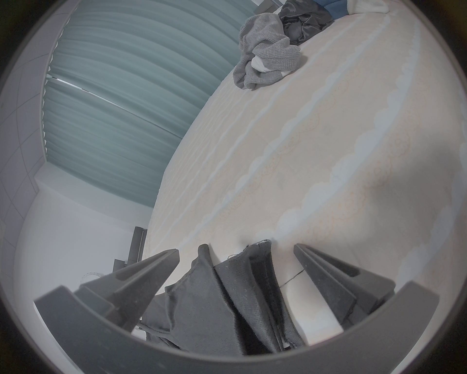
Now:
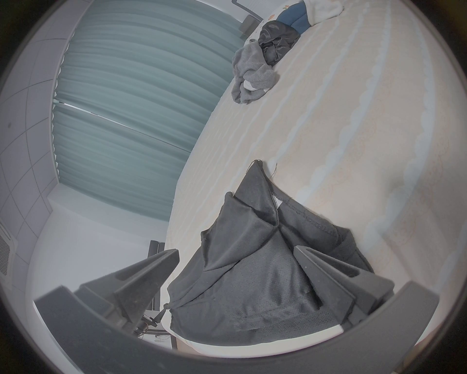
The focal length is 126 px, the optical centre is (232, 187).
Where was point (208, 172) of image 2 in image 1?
[191, 174]
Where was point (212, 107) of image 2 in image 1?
[212, 91]
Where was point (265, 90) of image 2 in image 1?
[283, 74]
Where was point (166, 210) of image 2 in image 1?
[153, 196]
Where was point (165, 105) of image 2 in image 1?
[160, 84]
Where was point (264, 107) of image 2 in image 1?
[280, 98]
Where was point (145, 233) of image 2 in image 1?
[131, 219]
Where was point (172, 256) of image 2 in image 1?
on the gripper
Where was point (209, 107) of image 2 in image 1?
[208, 90]
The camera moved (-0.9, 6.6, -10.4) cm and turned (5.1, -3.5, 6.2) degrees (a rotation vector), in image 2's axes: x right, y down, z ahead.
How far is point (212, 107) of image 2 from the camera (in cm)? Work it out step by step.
Match in image 1: (212, 91)
Lens distortion: too large to triangulate
Depth ~ 134.9 cm
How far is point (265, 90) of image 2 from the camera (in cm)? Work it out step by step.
Match in image 1: (283, 74)
Lens distortion: too large to triangulate
Depth ~ 28.3 cm
